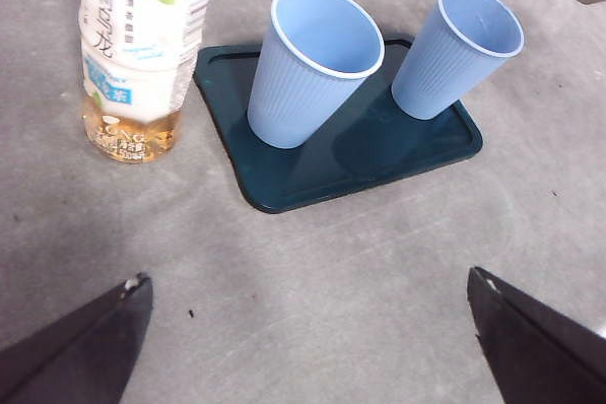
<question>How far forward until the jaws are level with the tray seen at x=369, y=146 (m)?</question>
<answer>Around 0.297 m forward.</answer>
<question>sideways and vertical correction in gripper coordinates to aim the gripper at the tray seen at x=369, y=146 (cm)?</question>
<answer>You'd move 5.3 cm to the right and 5.3 cm down.</answer>
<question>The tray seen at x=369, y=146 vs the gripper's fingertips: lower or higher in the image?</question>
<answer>In the image, the tray seen at x=369, y=146 appears higher than the gripper's fingertips.</answer>
